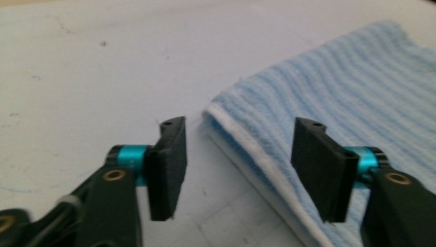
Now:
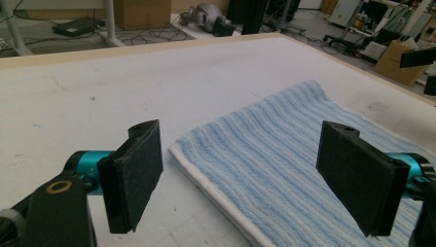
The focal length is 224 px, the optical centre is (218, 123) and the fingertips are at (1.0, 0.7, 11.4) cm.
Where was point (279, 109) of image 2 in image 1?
[343, 60]
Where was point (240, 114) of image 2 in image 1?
[296, 63]
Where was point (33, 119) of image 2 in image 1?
[32, 69]
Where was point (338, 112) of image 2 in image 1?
[428, 64]
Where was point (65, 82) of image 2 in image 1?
[71, 24]
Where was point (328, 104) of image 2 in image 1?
[412, 52]
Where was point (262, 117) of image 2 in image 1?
[324, 70]
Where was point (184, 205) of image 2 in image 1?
[217, 187]
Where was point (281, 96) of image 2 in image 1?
[345, 42]
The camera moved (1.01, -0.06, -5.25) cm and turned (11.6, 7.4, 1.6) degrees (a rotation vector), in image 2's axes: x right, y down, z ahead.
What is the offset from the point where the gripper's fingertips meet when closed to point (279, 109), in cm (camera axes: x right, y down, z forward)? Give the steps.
Same point in image 1: (343, 60)
Lens distortion: small
Corrected for the turn = (343, 60) rotated by (-11.6, -7.4, -1.6) degrees = (303, 106)
Shift in x = 303 - 279 = 24 px
Pixels from centre = 303 - 218 = 85 px
Depth = (focal length * move right - pixels from centre * move ahead) / shift = (224 * 1.01 - 85 * (-5.25)) / 24 = (226.24 - (-446.25)) / 24 = 672.49 / 24 = 28.0 cm
Right of the camera = (x - centre x) * depth / focal length = (279 - 218) * 28.0 / 224 = 7.6 cm
Down from the camera = (y - centre y) * depth / focal length = (109 - 123) * 28.0 / 224 = -1.8 cm
From the fingertips = (right, down, depth) - fingertips = (7.6, -1.8, 28.0) - (1.0, 0.7, 11.4) = (6.6, -2.5, 16.6) cm
Would closing now pinch that exact spot? no
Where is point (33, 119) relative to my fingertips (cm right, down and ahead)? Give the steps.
Same point in image 1: (32, 69)
Lens distortion: small
Corrected for the turn = (32, 69) rotated by (-11.6, -7.4, -1.6) degrees = (-18, 118)
Shift in x = -18 - 33 = -51 px
Pixels from centre = -18 - 218 = -236 px
Depth = (focal length * move right - pixels from centre * move ahead) / shift = (224 * 1.01 - (-236) * (-5.25)) / (-51) = (226.24 - 1239) / (-51) = -1012.76 / (-51) = 19.9 cm
Right of the camera ~ -16.6 cm
Down from the camera ~ -0.3 cm
From the fingertips = (right, down, depth) - fingertips = (-16.6, -0.3, 19.9) - (1.0, 0.7, 11.4) = (-17.6, -1.0, 8.5) cm
Would closing now pinch that exact spot? no
